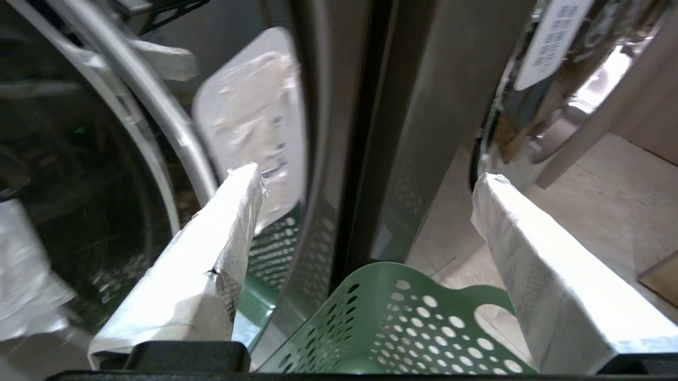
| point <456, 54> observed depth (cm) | 22.9 |
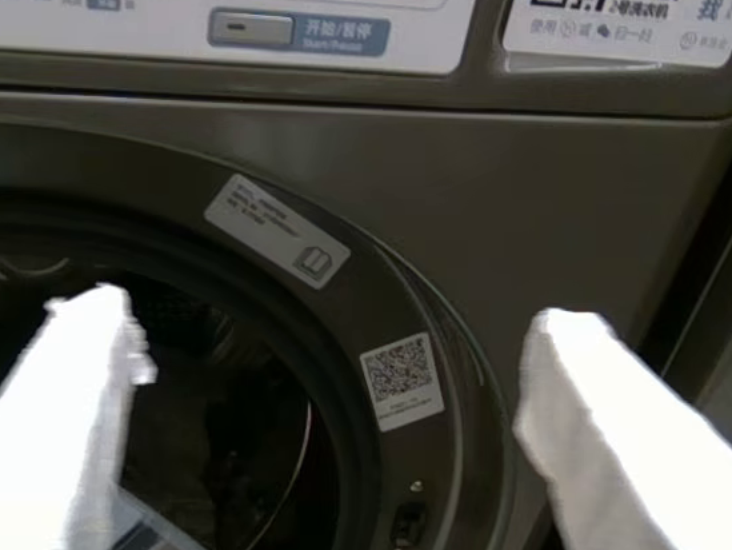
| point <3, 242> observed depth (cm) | 35.0 |
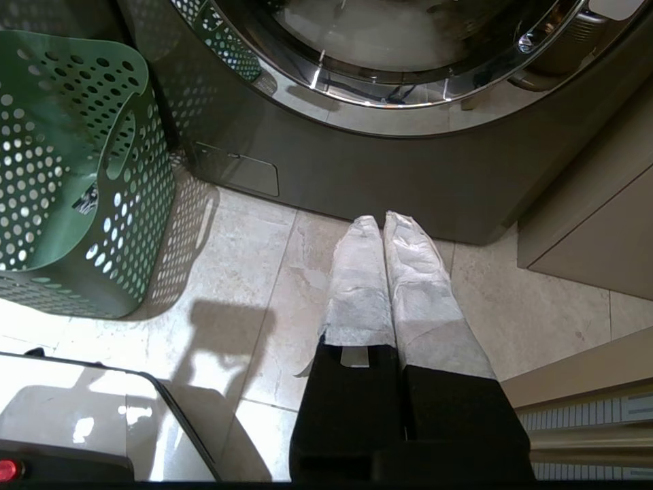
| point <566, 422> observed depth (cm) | 41.5 |
